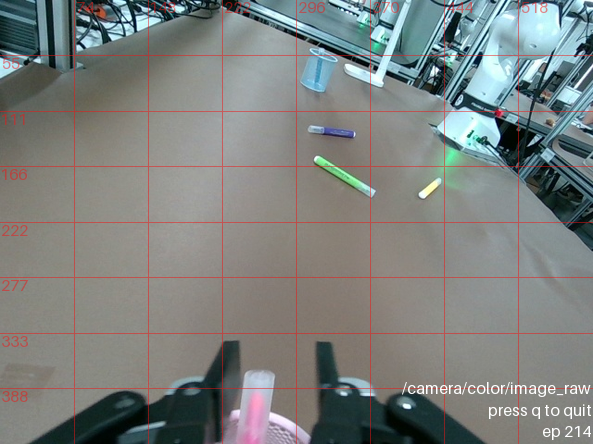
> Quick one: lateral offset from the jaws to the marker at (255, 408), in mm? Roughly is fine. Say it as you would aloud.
left eight millimetres
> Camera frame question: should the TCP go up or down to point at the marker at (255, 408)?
down
